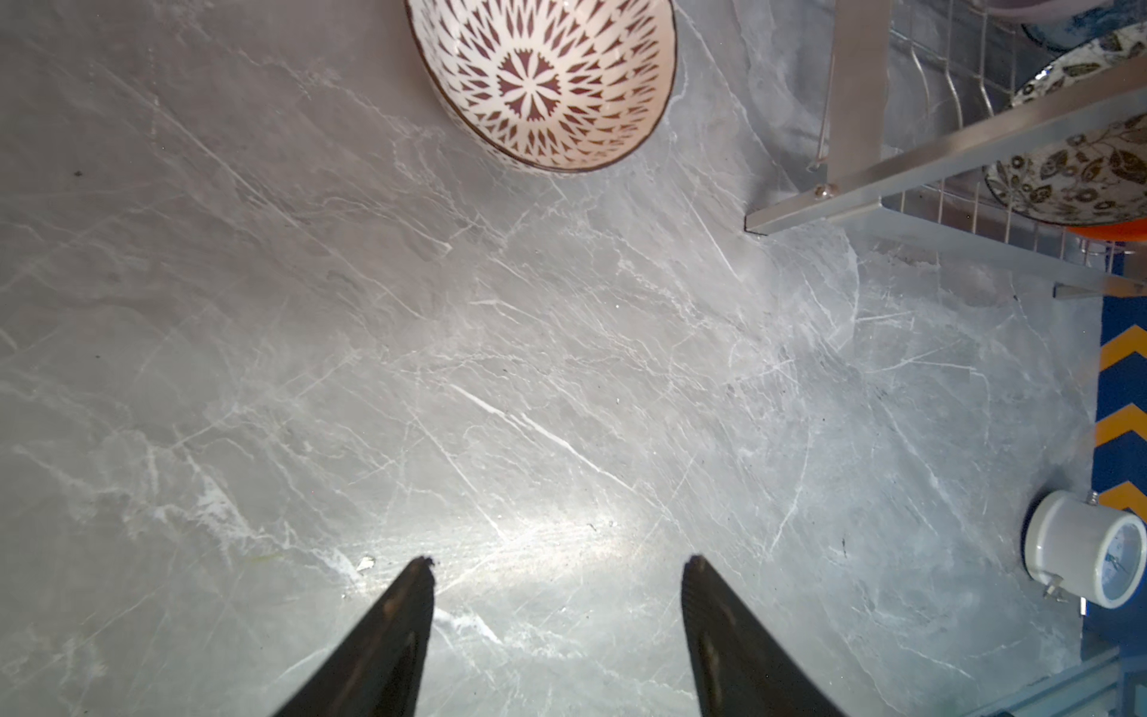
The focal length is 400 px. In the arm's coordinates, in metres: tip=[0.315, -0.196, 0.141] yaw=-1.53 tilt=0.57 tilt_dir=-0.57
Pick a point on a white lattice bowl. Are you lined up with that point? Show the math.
White lattice bowl: pixel (551, 76)
Where the gripper would land: (479, 452)
Gap right in the image ≈ 0.036 m
Gap up in the image ≈ 0.183 m
Image right, in the arm's axes = (cos(yaw), sin(yaw)) = (cos(-1.53), sin(-1.53)) = (0.041, -0.999)
Image up, in the arm's axes = (-sin(yaw), cos(yaw)) = (0.999, 0.041)
Move = gap right · image right + gap up · image up = 0.036 · (0.041, -0.999) + 0.183 · (0.999, 0.041) = (0.184, -0.028) m
Target = tip + move = (0.315, -0.196) + (0.184, -0.028) = (0.499, -0.224) m
Distance to move = √(0.184² + (-0.028)²) = 0.186 m
Lined up (within 0.02 m)? 0.186 ≥ 0.02, so no
